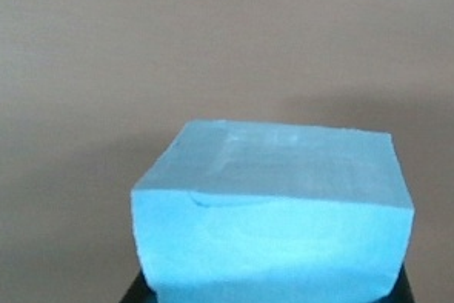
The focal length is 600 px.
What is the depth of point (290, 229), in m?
0.127
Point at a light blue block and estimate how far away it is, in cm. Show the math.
Location: (271, 228)
Edge pixels: (144, 270), (391, 285)
Size in the image = √((391 − 144)² + (285 − 270)²) = 247 px
Actual size ≈ 5.4 cm
Distance = focal length × actual size ÷ size in the image = 600 × 5.4 ÷ 247 = 13.1 cm
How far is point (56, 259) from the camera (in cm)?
24.1
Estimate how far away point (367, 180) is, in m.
0.146
